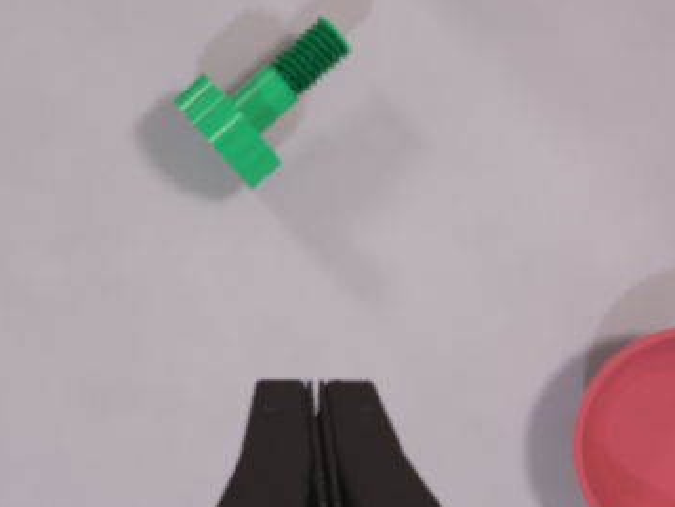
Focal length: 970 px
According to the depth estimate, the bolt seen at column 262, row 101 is thirty centimetres from the camera.
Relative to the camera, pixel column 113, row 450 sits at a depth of thirty-three centimetres.
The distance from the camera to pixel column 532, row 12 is thirty-three centimetres.
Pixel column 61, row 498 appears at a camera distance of thirty-three centimetres.
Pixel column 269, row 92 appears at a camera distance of thirty centimetres.
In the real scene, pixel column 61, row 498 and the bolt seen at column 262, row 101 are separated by fifteen centimetres, point to point.
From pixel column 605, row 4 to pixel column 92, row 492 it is twenty-four centimetres.
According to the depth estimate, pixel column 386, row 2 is thirty-three centimetres from the camera.
